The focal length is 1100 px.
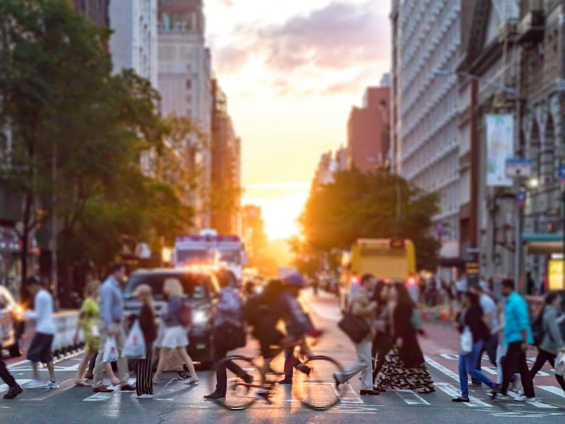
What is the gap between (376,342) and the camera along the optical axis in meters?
16.2

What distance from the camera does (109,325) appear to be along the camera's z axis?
16611mm

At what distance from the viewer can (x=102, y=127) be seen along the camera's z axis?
42160 mm

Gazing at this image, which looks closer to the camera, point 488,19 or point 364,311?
point 364,311

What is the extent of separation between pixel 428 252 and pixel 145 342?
62202 millimetres

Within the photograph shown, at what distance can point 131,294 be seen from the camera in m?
22.8

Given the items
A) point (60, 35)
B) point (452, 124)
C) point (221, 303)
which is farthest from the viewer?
point (452, 124)

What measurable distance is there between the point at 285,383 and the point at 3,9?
93.4 feet

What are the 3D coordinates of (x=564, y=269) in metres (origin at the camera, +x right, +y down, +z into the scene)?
(7.44, 1.52, 29.06)

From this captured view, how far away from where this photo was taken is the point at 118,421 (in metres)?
12.5

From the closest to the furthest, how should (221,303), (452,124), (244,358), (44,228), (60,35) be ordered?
(244,358)
(221,303)
(60,35)
(44,228)
(452,124)

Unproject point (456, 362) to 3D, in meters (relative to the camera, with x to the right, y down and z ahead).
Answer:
(3.31, 2.87, 20.90)

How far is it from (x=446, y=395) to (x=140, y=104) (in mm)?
29870

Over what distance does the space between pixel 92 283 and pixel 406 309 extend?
629 cm

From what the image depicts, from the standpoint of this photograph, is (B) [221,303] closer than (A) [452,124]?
Yes

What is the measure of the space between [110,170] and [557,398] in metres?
29.2

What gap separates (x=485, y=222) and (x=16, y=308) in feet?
147

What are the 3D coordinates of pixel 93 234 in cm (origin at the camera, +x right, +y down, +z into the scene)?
(-960, 112, 5582)

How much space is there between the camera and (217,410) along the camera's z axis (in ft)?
45.2

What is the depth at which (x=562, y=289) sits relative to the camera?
29.9 meters

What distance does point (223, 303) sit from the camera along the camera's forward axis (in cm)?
1916

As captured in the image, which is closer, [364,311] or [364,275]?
[364,311]

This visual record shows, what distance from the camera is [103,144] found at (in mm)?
41785
